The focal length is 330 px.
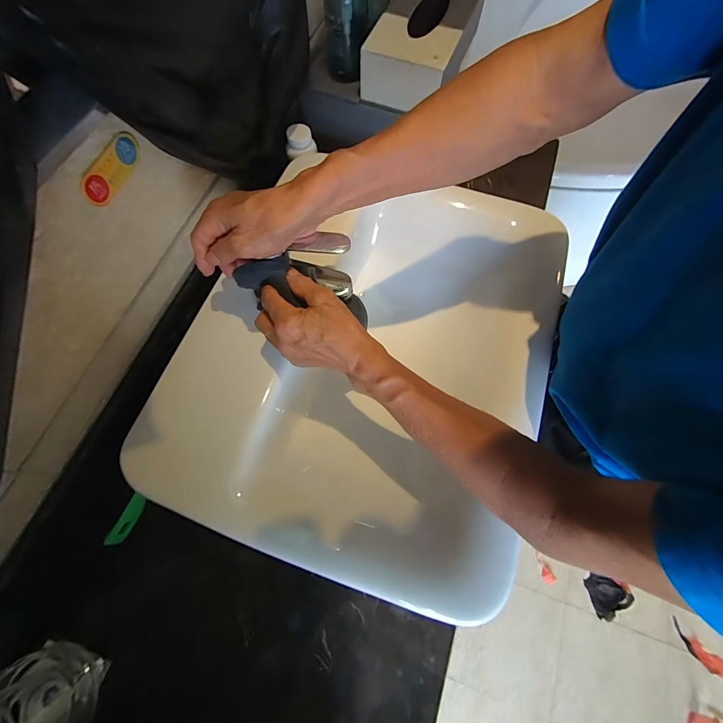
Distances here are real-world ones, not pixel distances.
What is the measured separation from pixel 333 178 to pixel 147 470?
0.356 m

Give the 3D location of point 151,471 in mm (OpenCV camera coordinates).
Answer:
(-230, 120, 363)

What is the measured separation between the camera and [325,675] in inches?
14.92

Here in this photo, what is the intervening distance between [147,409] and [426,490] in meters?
0.345

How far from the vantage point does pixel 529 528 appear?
9.34 inches

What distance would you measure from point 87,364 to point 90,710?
36.6 cm

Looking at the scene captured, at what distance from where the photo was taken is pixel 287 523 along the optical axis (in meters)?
0.355

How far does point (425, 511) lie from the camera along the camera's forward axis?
38.6 centimetres

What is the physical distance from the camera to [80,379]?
352 mm

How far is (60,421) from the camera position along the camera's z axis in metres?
0.345

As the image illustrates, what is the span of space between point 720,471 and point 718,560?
0.138ft

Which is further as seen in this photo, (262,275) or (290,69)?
(290,69)

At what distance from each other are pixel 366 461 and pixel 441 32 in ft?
2.002

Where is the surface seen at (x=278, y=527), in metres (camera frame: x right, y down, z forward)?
(-0.087, 0.175, 0.350)

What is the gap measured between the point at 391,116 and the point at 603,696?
1.447 m

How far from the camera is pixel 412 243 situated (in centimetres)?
55.1

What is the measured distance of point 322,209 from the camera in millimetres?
300

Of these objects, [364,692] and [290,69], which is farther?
[290,69]

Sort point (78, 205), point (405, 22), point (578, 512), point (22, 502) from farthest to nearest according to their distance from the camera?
1. point (405, 22)
2. point (22, 502)
3. point (78, 205)
4. point (578, 512)

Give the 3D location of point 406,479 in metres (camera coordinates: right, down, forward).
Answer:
(0.058, 0.153, 0.429)

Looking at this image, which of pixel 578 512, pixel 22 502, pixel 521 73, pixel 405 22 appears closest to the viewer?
pixel 578 512

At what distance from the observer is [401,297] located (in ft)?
1.847

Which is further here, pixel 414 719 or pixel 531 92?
pixel 414 719
